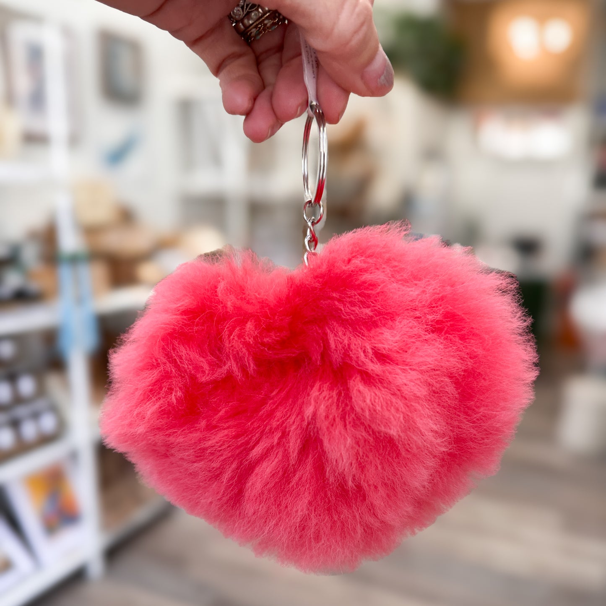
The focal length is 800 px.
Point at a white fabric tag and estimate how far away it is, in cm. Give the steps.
Pixel: (310, 69)
Endpoints: (300, 32), (310, 113)
Apparent size = √((310 − 300)² + (113 − 32)²) = 82 px
Real size ≈ 2.5 cm
Distance = focal length × real size / apparent size = 800 × 2.5 / 82 = 24.4 cm
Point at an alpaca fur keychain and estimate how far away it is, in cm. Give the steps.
Pixel: (322, 388)
Endpoints: (104, 432), (533, 352)
Apparent size = √((533 − 104)² + (432 − 352)²) = 436 px
Real size ≈ 12.6 cm
Distance = focal length × real size / apparent size = 800 × 12.6 / 436 = 23.1 cm
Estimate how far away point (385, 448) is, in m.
0.23
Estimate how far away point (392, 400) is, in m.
0.23
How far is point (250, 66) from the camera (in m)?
0.27
